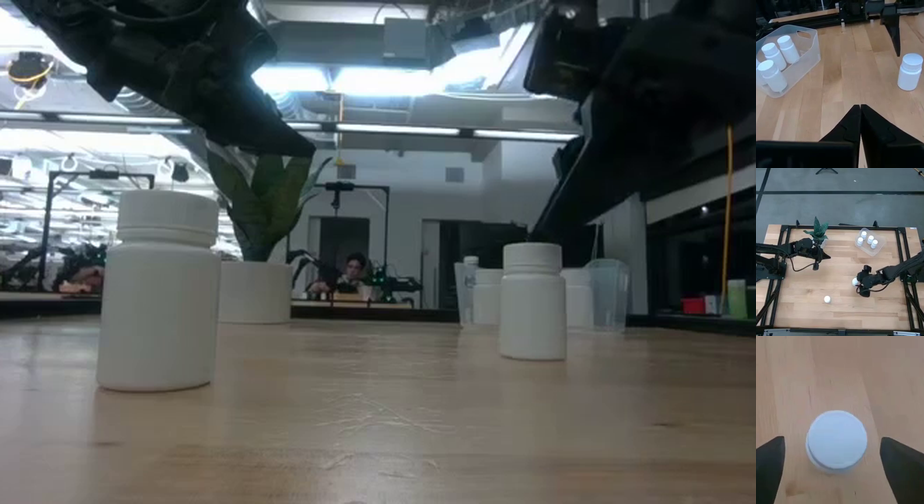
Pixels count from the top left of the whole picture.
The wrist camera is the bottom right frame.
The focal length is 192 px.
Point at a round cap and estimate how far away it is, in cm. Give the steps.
Position in the image: (836, 438)
Edges: (836, 410), (836, 473)
Span in pixels = 473 - 410 = 63 px
Physical span ≈ 3.5 cm
Depth = focal length · physical span / span in pixels = 192 · 3.5 / 63 = 10.7 cm
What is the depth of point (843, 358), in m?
0.209
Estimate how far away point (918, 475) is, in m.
0.071
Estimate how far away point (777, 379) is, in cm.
20.2
